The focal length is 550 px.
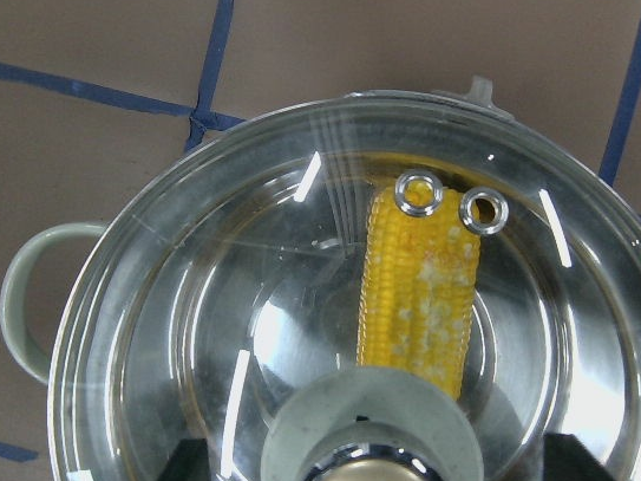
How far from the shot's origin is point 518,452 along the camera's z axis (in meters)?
0.282

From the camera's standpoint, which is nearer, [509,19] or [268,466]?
[268,466]

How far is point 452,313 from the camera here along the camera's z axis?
0.770ft

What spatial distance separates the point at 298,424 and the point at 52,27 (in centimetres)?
29.5

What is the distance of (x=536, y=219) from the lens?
21.4cm

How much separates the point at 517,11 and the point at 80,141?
270 millimetres

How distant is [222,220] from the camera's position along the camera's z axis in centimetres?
23.2

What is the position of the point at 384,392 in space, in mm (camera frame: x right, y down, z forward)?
(19, 45, 161)

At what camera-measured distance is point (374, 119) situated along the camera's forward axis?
19.7 centimetres

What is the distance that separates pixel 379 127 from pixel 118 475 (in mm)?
171

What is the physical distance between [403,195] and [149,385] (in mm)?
139

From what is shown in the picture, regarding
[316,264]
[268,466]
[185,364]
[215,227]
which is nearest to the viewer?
[268,466]

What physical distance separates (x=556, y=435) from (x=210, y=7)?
294mm

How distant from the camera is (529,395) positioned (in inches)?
10.99

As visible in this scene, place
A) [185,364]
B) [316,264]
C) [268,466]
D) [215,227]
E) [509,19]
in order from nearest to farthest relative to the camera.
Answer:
[268,466], [215,227], [185,364], [316,264], [509,19]

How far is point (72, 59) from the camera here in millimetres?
335

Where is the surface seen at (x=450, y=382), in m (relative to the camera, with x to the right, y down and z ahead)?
(0.057, 0.062, 0.240)

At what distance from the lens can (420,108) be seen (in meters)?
0.192

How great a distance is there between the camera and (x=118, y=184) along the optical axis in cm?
33.9

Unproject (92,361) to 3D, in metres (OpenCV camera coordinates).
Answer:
(-0.088, 0.047, 0.213)

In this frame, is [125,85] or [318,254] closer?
[318,254]

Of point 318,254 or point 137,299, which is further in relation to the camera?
point 318,254

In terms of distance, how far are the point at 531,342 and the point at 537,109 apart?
0.447 ft
